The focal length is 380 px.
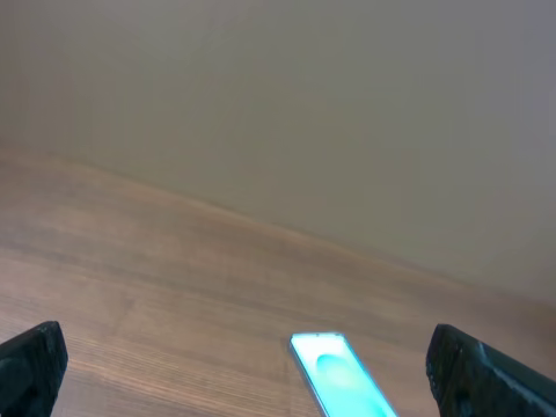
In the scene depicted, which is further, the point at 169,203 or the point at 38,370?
the point at 169,203

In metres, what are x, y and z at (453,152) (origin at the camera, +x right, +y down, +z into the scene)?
(0.274, -0.088, 0.607)

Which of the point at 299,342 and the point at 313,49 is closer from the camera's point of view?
the point at 299,342

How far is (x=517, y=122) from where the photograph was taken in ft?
1.937

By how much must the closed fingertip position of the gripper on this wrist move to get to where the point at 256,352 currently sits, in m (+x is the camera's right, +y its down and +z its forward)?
(-0.014, 0.108, 0.273)

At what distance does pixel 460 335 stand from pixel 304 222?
1.861 ft

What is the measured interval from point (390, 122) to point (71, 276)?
0.486 meters

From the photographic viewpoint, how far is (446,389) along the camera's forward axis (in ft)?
0.296

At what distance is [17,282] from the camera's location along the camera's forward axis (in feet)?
1.102

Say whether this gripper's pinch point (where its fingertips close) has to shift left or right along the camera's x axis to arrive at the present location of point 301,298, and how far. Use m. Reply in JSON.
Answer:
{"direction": "right", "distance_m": 0.037}

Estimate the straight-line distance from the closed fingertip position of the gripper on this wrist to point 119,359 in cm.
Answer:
25.9

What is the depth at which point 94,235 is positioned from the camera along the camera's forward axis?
445 mm

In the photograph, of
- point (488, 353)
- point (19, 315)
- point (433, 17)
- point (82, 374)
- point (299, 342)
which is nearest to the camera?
point (488, 353)

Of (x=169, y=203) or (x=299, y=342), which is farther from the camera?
(x=169, y=203)

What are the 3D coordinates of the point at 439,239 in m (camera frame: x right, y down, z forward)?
(0.279, 0.053, 0.669)

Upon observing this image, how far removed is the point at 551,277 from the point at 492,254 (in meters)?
0.123

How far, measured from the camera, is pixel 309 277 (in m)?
0.538

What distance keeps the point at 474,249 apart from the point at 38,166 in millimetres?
734

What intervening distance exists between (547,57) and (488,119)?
10.7 cm

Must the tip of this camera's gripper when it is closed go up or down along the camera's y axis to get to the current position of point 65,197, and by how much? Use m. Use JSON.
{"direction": "up", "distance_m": 0.049}

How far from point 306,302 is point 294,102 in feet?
0.975

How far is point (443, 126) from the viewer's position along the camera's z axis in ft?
1.940

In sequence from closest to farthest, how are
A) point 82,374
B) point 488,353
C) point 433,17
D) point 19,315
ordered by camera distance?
point 488,353 < point 82,374 < point 19,315 < point 433,17

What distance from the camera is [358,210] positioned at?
646 millimetres

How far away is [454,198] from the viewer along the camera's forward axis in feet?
2.094

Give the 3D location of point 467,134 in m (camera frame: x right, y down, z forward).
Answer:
(0.291, -0.113, 0.597)

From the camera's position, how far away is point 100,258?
0.410 metres
